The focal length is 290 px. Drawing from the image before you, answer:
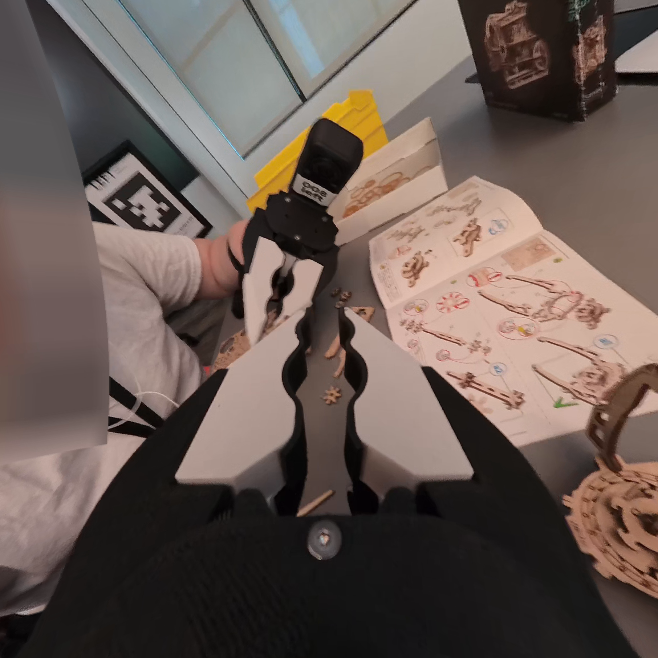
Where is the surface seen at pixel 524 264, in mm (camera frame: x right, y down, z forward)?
(149, -48, 224)

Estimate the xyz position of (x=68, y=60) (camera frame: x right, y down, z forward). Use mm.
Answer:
(-953, -973, 1094)

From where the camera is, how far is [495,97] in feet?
1.328

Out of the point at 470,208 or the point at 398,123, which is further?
the point at 398,123

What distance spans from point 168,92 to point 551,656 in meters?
3.230

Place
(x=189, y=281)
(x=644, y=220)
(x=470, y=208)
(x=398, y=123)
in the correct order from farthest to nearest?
(x=398, y=123), (x=189, y=281), (x=470, y=208), (x=644, y=220)

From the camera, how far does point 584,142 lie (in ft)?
0.895

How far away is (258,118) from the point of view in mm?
2523

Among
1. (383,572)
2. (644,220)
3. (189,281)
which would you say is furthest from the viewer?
(189,281)

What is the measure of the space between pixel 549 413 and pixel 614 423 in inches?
2.18

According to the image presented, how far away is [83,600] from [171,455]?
1.02 inches

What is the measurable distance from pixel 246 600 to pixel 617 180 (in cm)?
33.2

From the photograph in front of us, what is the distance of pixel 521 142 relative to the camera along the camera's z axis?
13.02 inches

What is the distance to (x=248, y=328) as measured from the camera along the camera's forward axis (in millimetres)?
236

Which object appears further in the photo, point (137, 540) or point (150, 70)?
point (150, 70)

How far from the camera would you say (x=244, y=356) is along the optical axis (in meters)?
0.101

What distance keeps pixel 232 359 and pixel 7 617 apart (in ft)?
1.057

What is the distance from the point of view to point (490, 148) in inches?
14.23

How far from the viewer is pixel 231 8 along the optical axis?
213.6cm

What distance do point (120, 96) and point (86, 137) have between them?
21.5cm

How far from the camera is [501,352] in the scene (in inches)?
7.61

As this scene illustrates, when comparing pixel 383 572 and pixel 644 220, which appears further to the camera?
pixel 644 220

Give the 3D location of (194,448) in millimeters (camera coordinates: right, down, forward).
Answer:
(-32, 29, 69)
